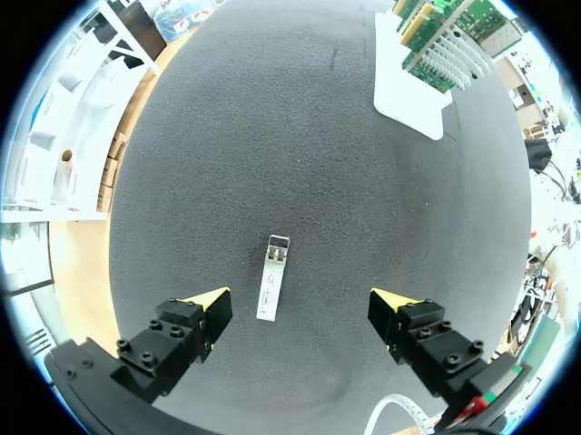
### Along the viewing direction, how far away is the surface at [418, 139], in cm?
14.4 centimetres

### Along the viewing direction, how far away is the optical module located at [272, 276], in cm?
12.9 centimetres

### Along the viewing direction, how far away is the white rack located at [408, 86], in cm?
13.8 centimetres

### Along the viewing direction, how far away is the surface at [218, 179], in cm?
13.3 centimetres

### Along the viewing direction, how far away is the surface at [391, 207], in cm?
14.2 centimetres

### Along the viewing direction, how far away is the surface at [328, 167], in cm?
13.9 centimetres

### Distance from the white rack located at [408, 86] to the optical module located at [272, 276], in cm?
22.4 centimetres

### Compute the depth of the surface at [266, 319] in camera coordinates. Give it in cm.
12.9 centimetres

